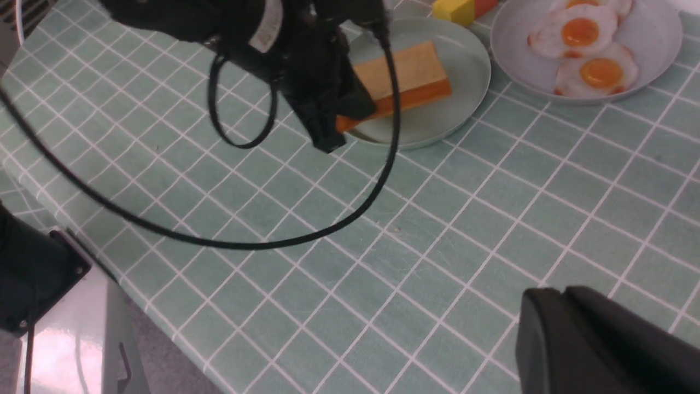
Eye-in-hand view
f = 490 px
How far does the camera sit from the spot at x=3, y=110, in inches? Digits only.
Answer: 29.3
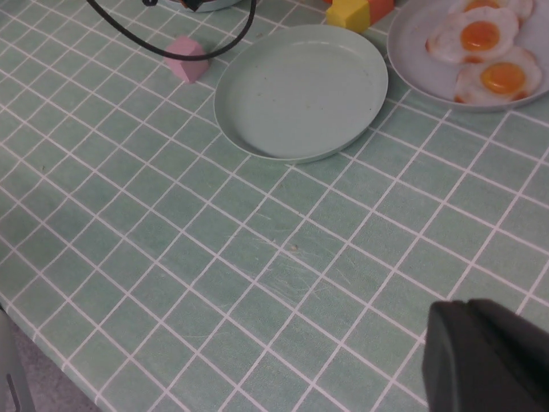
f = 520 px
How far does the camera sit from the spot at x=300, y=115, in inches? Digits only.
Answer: 22.0
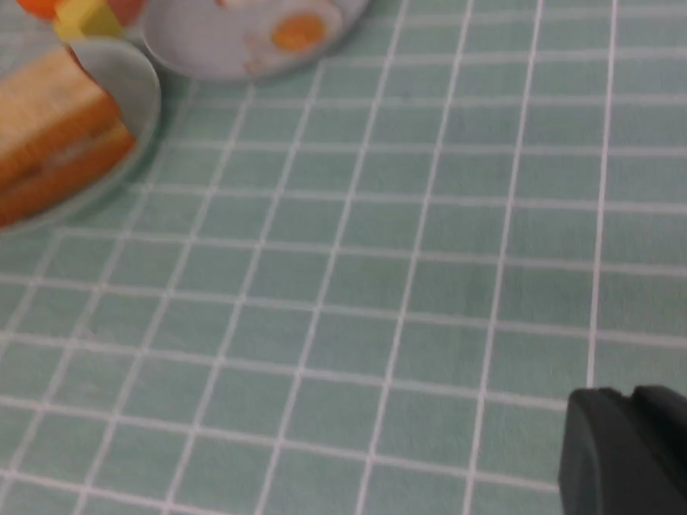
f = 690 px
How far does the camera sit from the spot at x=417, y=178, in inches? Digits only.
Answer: 16.7
